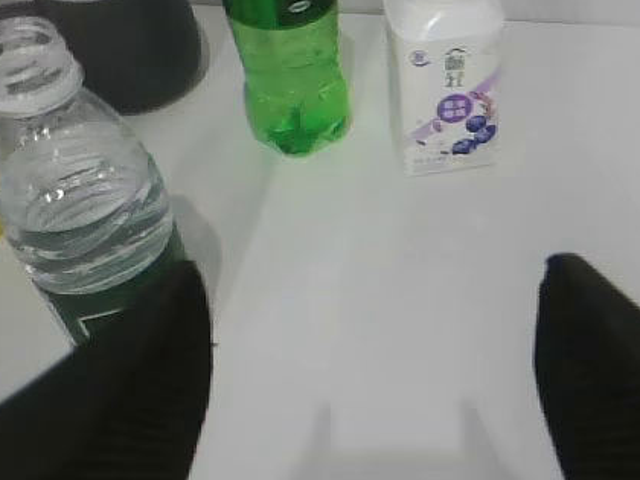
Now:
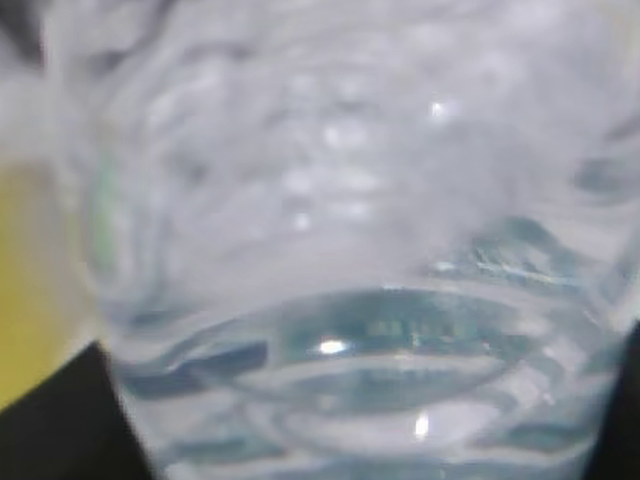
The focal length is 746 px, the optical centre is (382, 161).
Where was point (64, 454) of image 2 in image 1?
on the gripper
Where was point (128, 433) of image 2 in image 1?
on the gripper
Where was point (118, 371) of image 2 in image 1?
on the gripper
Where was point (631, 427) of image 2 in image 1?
on the gripper
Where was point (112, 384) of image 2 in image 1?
on the gripper
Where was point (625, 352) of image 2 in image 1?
on the gripper
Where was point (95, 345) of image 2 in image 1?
on the gripper
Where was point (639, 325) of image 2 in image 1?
on the gripper
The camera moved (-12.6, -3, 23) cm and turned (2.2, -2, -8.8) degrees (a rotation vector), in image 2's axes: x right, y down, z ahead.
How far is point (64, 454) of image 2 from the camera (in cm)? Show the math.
Same point in image 1: it moves with the camera, so can't triangulate
Depth by eye ≈ 7.0 cm
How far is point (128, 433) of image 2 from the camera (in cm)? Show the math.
Same point in image 1: it moves with the camera, so can't triangulate
Depth by eye ≈ 8.6 cm
